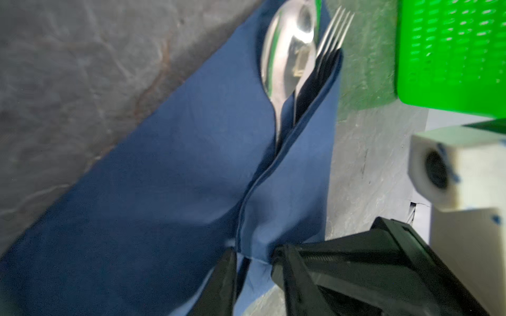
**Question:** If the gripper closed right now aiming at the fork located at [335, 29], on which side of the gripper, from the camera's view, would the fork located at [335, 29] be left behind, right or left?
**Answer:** right

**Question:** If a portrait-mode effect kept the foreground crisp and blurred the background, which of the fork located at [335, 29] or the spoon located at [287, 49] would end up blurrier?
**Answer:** the fork

